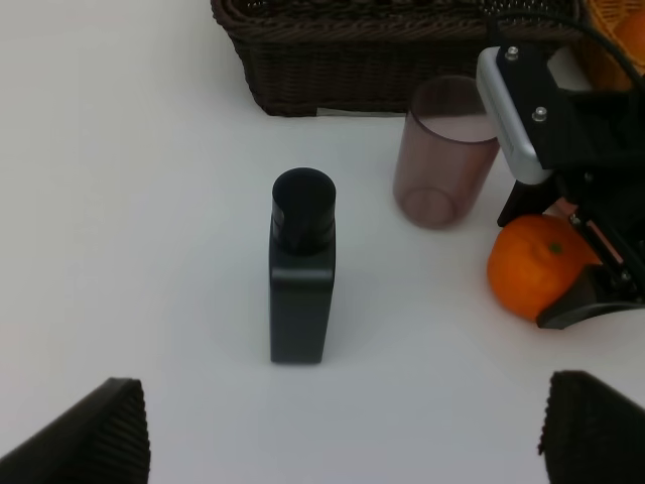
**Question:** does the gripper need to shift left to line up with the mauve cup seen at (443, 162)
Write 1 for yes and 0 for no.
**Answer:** 0

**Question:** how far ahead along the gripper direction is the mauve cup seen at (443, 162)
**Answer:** 0.285 m

